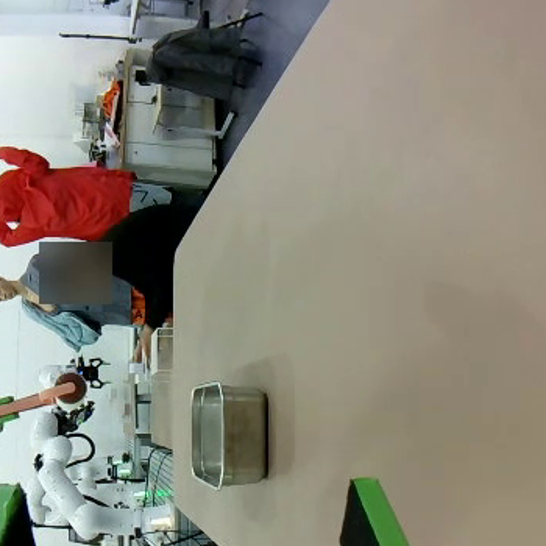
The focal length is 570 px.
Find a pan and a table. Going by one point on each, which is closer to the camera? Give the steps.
Pan: at (228, 434), depth ~ 61.4 cm
Table: at (475, 242), depth ~ 29.9 cm
Depths: 29.9 < 61.4
Closer to the camera: table
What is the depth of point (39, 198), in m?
3.202
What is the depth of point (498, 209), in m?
0.278
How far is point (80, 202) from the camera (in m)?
3.276
